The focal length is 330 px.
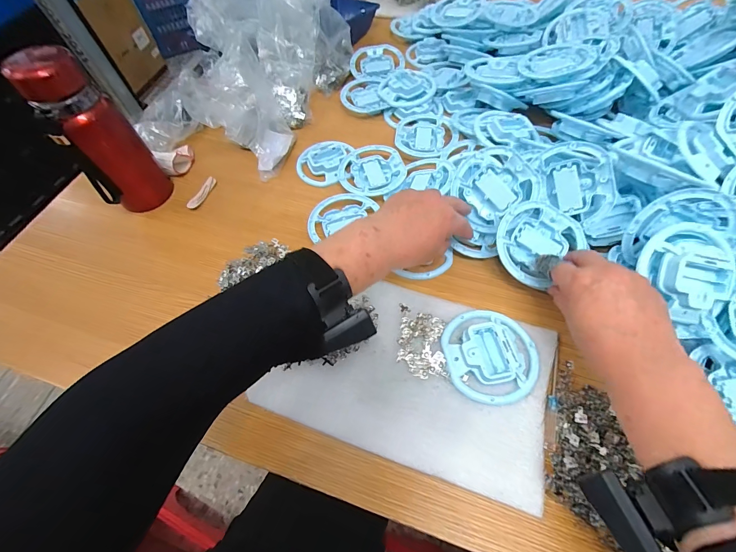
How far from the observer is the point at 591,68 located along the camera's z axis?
1.729 ft

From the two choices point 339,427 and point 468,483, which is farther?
point 339,427

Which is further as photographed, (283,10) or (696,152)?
(283,10)

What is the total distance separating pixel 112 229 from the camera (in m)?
0.575

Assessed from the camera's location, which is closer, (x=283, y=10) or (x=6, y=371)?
(x=283, y=10)

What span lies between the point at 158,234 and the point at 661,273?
676 mm

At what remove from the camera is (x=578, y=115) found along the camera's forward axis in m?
0.555

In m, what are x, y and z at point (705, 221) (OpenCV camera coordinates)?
(0.365, -0.059, 0.369)

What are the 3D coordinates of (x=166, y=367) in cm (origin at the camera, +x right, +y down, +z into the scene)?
(-15.7, 7.1, 25.5)

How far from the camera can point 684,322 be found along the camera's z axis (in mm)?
348

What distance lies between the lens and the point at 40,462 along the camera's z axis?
19.6 cm

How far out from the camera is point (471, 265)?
44.8 cm

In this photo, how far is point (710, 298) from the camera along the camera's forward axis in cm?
34.4

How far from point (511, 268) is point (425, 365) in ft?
0.510

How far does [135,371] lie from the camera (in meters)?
0.241

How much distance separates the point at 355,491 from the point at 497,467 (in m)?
0.139

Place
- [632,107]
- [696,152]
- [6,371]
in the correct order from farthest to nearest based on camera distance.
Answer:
[6,371] > [632,107] > [696,152]

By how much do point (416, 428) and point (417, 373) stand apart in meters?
0.056

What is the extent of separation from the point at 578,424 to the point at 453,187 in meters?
0.308

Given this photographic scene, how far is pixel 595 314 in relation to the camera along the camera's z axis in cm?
29.8

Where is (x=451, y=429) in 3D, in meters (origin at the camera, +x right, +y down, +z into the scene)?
(0.085, 0.157, 0.340)

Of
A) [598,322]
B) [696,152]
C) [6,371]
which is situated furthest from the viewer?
[6,371]

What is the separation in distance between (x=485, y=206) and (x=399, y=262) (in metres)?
0.191
